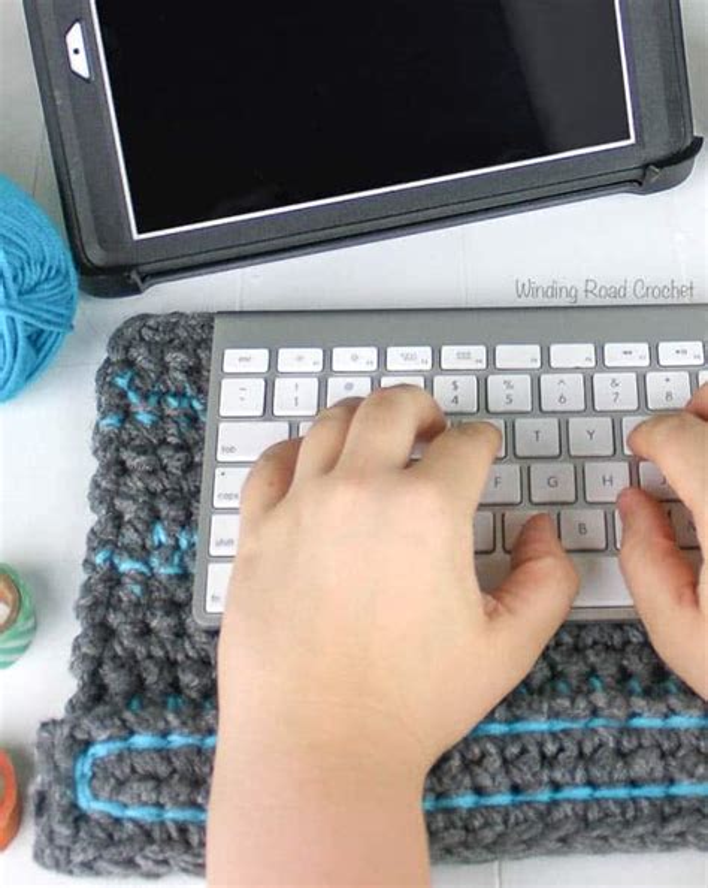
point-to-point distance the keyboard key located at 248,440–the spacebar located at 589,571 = 0.132m
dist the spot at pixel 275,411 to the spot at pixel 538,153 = 0.145m
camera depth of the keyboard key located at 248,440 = 0.624m
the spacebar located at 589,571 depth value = 0.601m
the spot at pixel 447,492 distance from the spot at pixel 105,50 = 0.216m
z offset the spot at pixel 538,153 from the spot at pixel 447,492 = 0.097m
